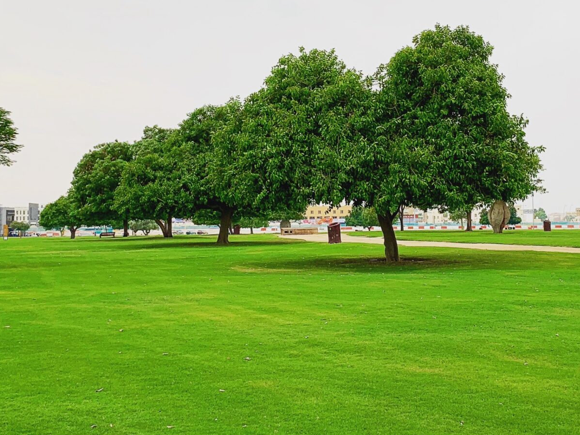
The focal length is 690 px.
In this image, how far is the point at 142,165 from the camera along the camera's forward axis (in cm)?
6242

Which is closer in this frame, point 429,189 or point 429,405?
point 429,405

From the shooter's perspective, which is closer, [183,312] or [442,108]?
[183,312]

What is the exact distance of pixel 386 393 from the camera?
29.6 ft

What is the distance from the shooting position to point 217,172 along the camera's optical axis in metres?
45.4

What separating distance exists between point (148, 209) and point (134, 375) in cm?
5262

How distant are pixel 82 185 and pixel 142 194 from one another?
1864 cm

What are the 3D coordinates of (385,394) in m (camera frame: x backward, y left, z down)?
(-8.95, -1.25, 2.29)

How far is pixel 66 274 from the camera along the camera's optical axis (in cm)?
2996

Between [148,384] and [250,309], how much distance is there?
7.52 m

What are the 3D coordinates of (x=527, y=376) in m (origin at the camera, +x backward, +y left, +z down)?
(-9.71, -3.43, 2.28)

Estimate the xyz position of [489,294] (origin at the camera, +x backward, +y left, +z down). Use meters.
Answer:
(-19.39, -5.75, 2.21)

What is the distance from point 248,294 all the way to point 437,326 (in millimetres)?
7962

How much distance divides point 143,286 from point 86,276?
528 centimetres

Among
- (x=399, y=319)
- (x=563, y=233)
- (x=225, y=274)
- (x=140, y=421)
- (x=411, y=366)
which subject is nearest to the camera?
(x=140, y=421)

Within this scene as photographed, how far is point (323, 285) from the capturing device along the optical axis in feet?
75.3

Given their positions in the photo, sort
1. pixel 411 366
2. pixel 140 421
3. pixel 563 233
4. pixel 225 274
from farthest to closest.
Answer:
pixel 563 233 > pixel 225 274 > pixel 411 366 > pixel 140 421

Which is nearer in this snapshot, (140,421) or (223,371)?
(140,421)

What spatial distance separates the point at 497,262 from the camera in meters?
32.8

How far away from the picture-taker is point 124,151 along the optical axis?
78.3m

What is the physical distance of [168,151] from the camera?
60304 mm

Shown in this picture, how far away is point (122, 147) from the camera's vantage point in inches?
3114

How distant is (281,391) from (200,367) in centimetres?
206
